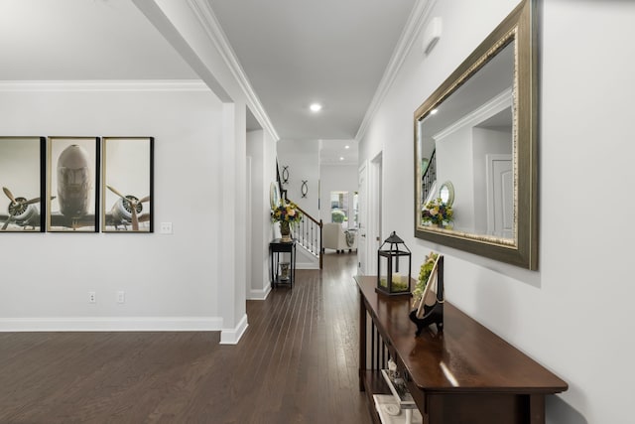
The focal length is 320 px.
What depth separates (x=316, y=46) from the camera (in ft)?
8.89

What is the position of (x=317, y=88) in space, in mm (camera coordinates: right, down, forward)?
(6, -1400, 3635)

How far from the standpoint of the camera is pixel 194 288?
340cm

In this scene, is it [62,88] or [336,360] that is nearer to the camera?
[336,360]

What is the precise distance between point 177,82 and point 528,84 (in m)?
3.29

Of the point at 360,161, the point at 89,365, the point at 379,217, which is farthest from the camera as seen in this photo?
the point at 360,161

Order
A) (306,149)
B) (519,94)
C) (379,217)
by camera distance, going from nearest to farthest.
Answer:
(519,94) < (379,217) < (306,149)

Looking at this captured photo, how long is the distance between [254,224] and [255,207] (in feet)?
0.87

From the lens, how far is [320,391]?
2.23 m

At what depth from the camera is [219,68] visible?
105 inches

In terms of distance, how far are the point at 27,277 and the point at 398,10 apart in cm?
433

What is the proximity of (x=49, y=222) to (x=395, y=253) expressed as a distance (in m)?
3.58

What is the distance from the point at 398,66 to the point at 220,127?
74.3 inches

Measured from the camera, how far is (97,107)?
3.38 metres

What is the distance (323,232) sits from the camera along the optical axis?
9.79 meters

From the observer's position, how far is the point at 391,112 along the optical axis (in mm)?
3156

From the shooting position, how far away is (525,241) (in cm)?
109

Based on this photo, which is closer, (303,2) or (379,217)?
(303,2)

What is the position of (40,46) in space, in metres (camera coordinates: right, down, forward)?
(-2.31, -1.38, 2.66)

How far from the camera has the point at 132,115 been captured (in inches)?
133

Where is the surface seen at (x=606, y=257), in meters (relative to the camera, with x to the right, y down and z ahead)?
(0.73, 0.12, 0.81)

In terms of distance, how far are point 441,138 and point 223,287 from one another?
2.37 metres

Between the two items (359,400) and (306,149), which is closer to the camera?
(359,400)
